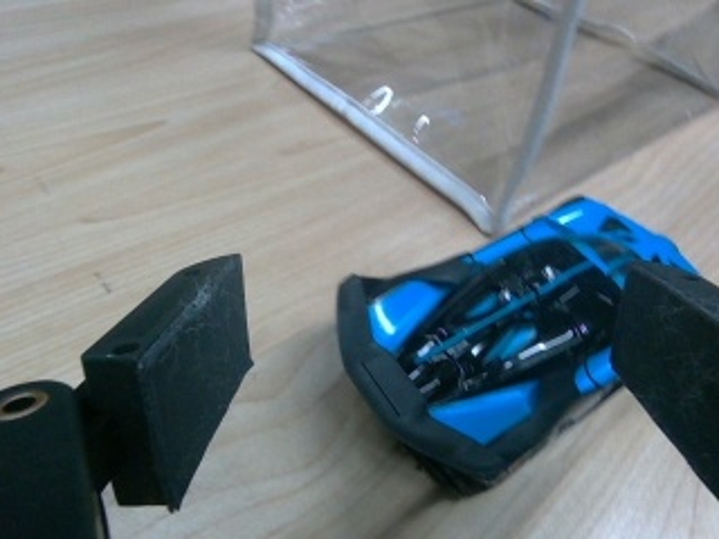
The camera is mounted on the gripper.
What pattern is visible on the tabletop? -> A light wood grain.
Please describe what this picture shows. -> A blue and black toy car sits on a wooden surface between two black gripper fingers, with a transparent plastic item with pale edging behind it.
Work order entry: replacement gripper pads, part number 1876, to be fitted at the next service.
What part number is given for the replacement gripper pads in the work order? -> The part number given is 1876.
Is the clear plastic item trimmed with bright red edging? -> No, the edging is whitish-grey.
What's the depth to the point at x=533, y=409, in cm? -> 12.4
